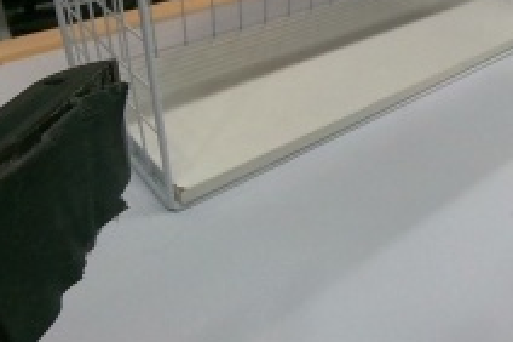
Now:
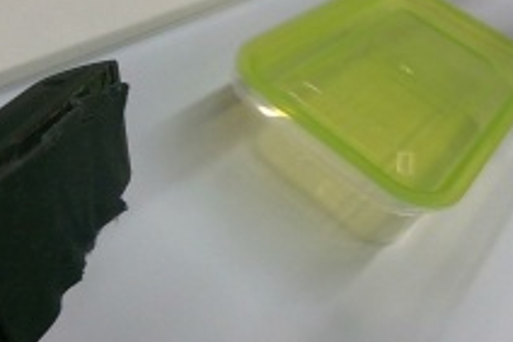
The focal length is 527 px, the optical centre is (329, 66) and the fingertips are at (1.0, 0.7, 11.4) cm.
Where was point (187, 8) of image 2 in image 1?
[389, 98]
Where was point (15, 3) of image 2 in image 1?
[264, 107]
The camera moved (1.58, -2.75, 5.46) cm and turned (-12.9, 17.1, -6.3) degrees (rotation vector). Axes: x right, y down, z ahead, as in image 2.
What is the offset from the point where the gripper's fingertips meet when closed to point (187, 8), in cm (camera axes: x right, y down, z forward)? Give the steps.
Match in image 1: (389, 98)
Lens distortion: small
With the camera's turn undone = (389, 98) rotated by (12.9, -17.1, 6.3) degrees = (232, -25)
Shift in x = 232 - 187 = 45 px
Pixels from centre = 232 - 329 = -97 px
Depth = (focal length * move right - pixels from centre * move ahead) / shift = (527 * 1.58 - (-97) * 5.46) / 45 = (832.66 - (-529.62)) / 45 = 1362.28 / 45 = 30.3 cm
Right of the camera = (x - centre x) * depth / focal length = (187 - 329) * 30.3 / 527 = -8.2 cm
Down from the camera = (y - centre y) * depth / focal length = (8 - 66) * 30.3 / 527 = -3.3 cm
Offset = (right, down, depth) - fingertips = (-8.2, -3.3, 30.3) - (1.0, 0.7, 11.4) = (-9.2, -4.0, 18.9) cm
Between the fingers? no
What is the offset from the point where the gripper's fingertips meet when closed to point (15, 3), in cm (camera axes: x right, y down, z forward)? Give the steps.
Match in image 1: (264, 107)
Lens distortion: small
With the camera's turn undone = (264, 107) rotated by (12.9, -17.1, 6.3) degrees = (93, -32)
Shift in x = 93 - 15 = 78 px
Pixels from centre = 93 - 329 = -236 px
Depth = (focal length * move right - pixels from centre * move ahead) / shift = (527 * 1.58 - (-236) * 5.46) / 78 = (832.66 - (-1288.56)) / 78 = 2121.22 / 78 = 27.2 cm
Right of the camera = (x - centre x) * depth / focal length = (15 - 329) * 27.2 / 527 = -16.2 cm
Down from the camera = (y - centre y) * depth / focal length = (3 - 66) * 27.2 / 527 = -3.3 cm
Offset = (right, down, depth) - fingertips = (-16.2, -3.3, 27.2) - (1.0, 0.7, 11.4) = (-17.2, -4.0, 15.8) cm
Between the fingers? no
